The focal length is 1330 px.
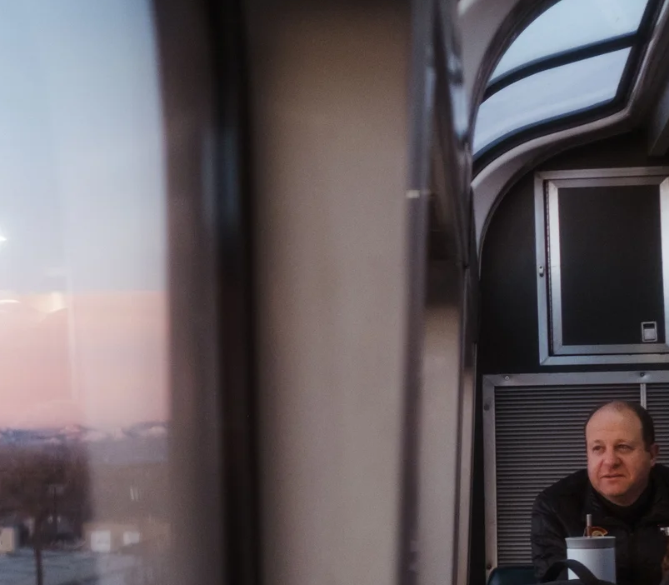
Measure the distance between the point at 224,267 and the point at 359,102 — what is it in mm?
268

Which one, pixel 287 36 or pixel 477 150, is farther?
pixel 477 150

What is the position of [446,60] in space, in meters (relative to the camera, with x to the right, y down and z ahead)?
(0.16, -0.33, 1.89)

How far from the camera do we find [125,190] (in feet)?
4.68

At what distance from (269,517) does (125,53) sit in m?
0.62

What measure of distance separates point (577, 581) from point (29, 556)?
207 centimetres

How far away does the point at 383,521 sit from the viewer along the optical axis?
5.42ft

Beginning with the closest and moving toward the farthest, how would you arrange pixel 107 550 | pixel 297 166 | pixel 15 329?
pixel 15 329 < pixel 107 550 < pixel 297 166

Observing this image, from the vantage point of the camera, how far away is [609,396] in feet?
20.3

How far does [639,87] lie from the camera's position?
5.57 metres

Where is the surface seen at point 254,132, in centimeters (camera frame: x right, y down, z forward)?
(-10, -20, 165)

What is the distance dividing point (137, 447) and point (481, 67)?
6.49 feet

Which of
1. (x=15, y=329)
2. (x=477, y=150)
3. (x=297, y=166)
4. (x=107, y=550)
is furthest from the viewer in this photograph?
(x=477, y=150)

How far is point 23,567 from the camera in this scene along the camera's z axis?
116cm

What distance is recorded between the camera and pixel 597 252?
6.23m

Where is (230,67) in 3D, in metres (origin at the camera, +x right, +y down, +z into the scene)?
(-0.13, -0.27, 1.61)

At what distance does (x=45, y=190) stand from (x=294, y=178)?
478mm

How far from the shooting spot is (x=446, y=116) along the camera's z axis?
2.21 meters

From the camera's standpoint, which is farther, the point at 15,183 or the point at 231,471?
the point at 231,471

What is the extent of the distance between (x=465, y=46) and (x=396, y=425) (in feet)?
5.64

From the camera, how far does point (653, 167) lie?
618cm

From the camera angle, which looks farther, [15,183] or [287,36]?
[287,36]

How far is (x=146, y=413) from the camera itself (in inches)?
59.1
